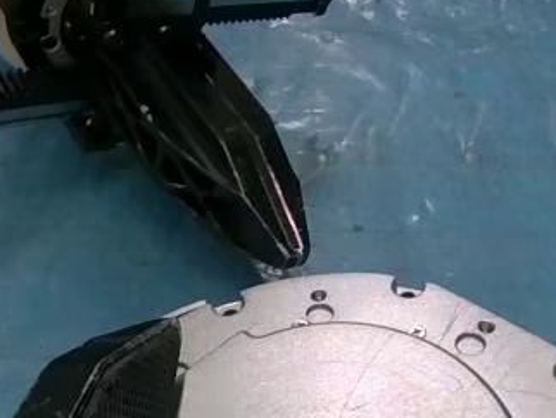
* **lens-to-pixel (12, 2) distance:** 18.5 centimeters
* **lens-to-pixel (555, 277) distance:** 17.5 centimeters
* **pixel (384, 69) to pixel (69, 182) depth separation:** 4.9 centimeters
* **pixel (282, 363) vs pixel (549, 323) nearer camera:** Pixel (282, 363)
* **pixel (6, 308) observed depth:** 17.2 centimeters
